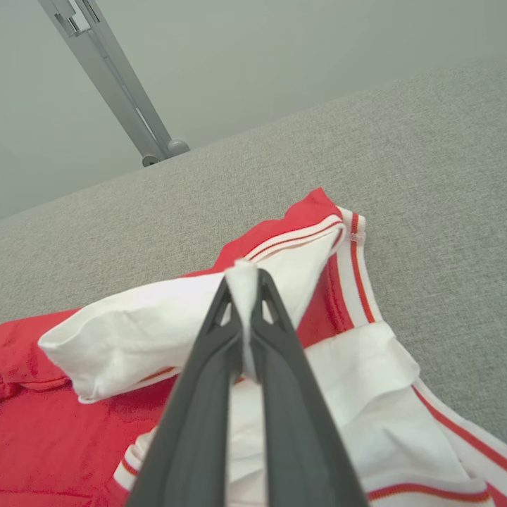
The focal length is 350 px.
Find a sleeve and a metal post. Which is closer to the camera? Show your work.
Sleeve: at (135, 330), depth ≈ 13.5 cm
Metal post: at (115, 78), depth ≈ 59.0 cm
Compare the depths: 13.5 < 59.0
Answer: sleeve
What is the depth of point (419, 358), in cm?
16.3
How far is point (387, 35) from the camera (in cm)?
54.2
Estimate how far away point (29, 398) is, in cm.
21.5
